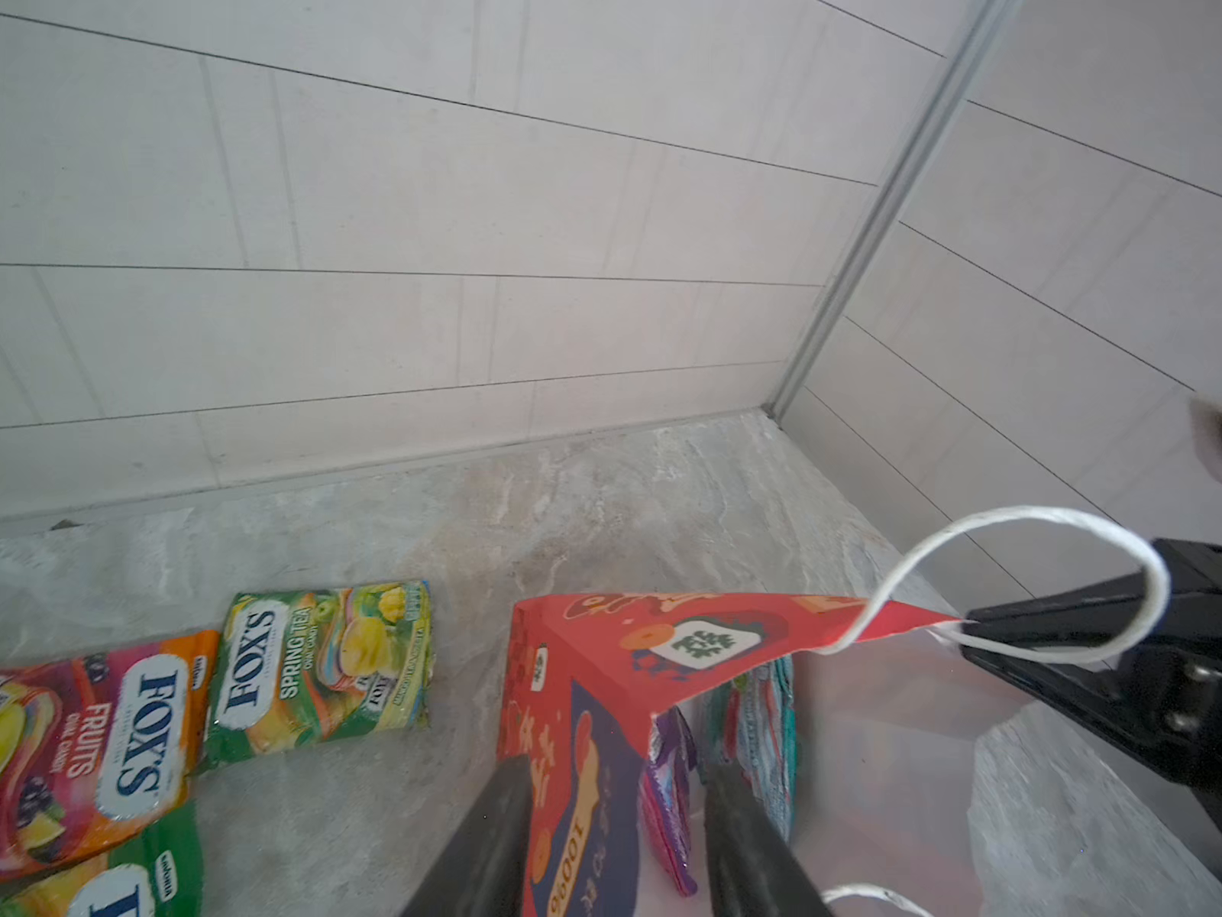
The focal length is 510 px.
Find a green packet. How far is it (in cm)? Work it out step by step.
Pixel: (323, 673)
Endpoints: (309, 591), (321, 741)
Size in pixels = sqrt((321 - 309)^2 + (741 - 591)^2) = 150 px
Real size ≈ 10.6 cm
Distance = focal length * real size / size in pixels = 510 * 10.6 / 150 = 36.0 cm
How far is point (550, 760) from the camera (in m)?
0.16
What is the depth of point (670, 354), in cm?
68.7
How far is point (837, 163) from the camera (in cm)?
60.3
